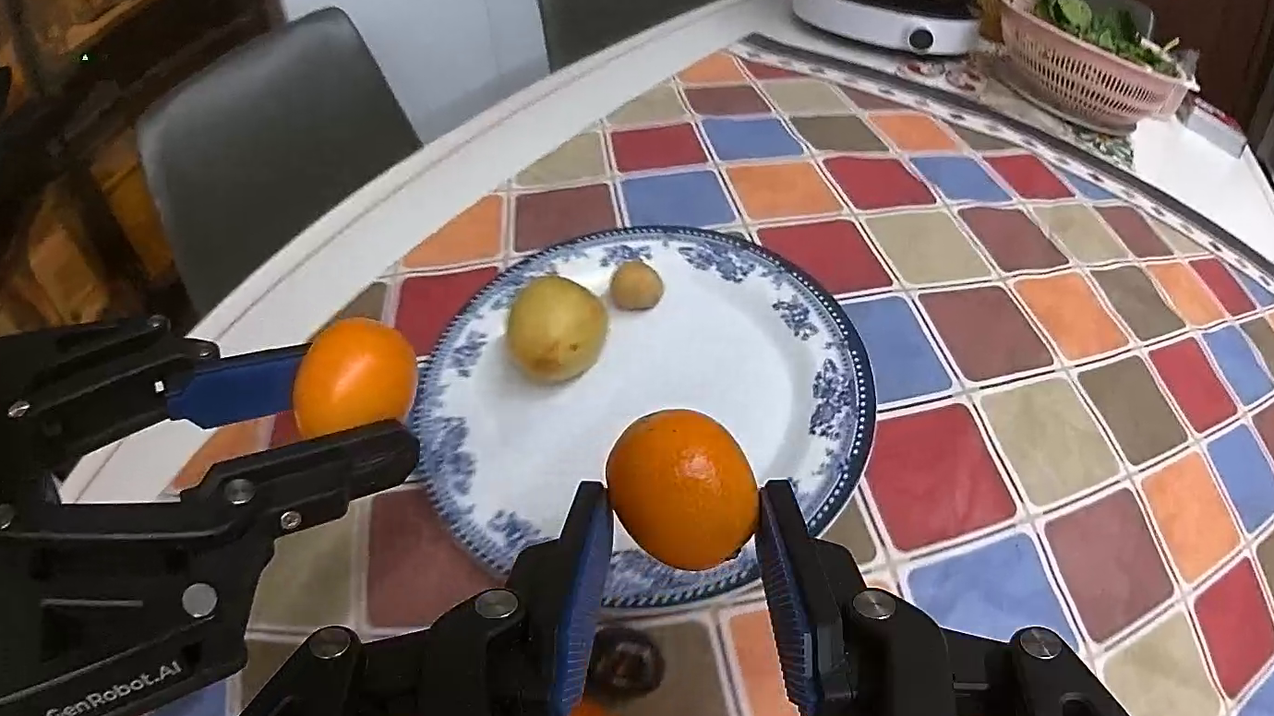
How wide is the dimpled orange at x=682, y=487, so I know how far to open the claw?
roughly 3.0 cm

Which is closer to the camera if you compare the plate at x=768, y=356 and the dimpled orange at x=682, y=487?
the dimpled orange

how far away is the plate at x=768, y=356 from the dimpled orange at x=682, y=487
roughly 17.6 cm

